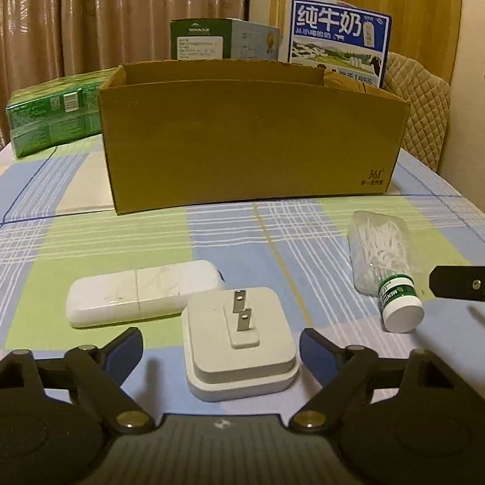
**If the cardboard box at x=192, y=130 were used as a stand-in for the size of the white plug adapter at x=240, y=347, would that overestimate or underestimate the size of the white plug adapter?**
overestimate

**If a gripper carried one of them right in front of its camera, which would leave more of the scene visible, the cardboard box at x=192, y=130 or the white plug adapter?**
the white plug adapter

